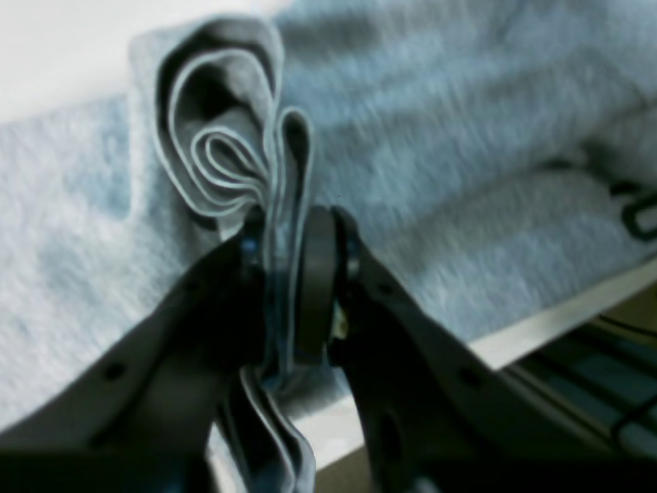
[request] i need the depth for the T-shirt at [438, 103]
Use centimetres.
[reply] About 15.7 centimetres
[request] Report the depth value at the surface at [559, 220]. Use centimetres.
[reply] About 17.4 centimetres
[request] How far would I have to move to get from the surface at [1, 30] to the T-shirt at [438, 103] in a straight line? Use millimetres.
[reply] About 193 millimetres
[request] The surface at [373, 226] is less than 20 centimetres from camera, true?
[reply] Yes
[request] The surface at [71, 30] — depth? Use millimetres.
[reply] About 160 millimetres
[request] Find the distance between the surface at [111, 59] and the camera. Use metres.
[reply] About 0.164 metres
